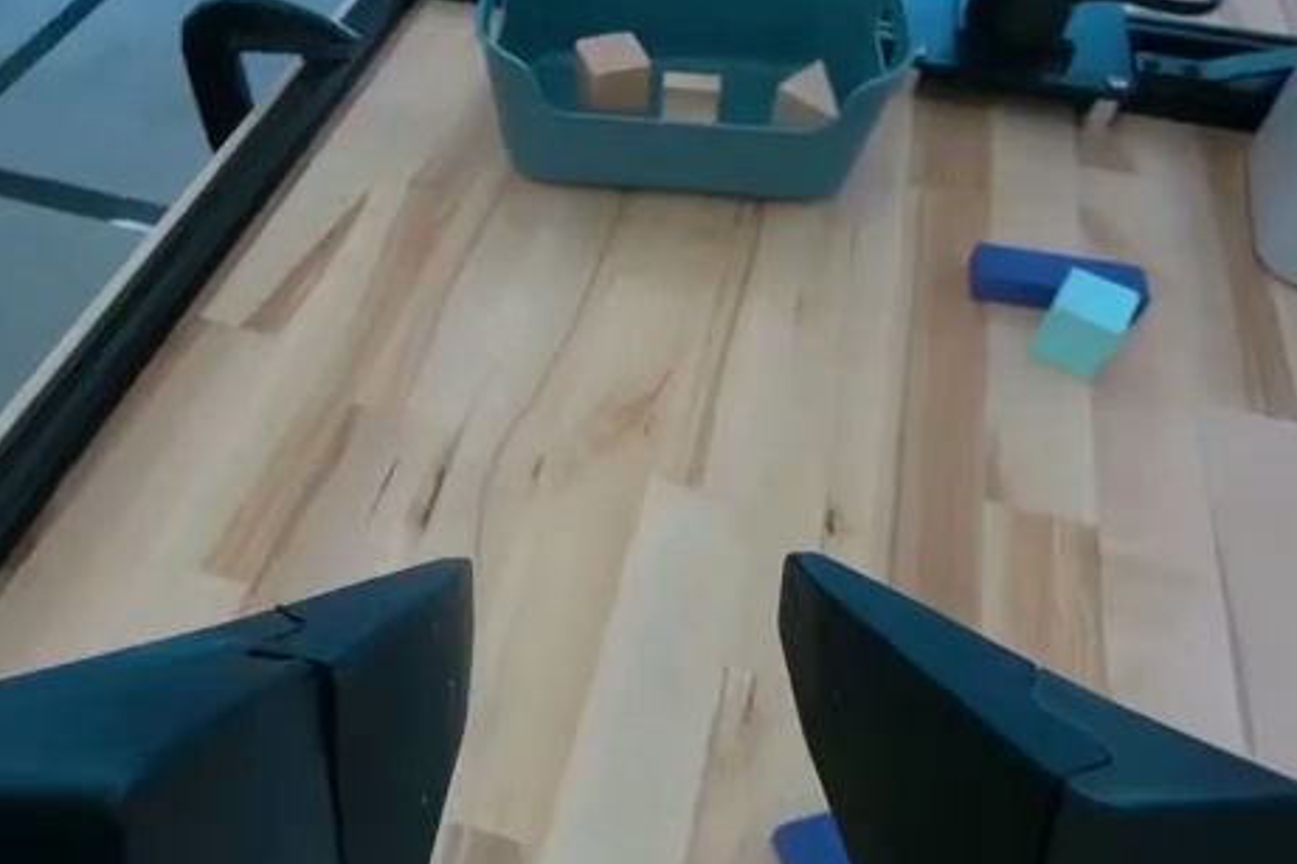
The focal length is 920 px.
**Question:** Across, is the light teal cube bigger than 2 centimeters? Return a boolean.
**Answer:** true

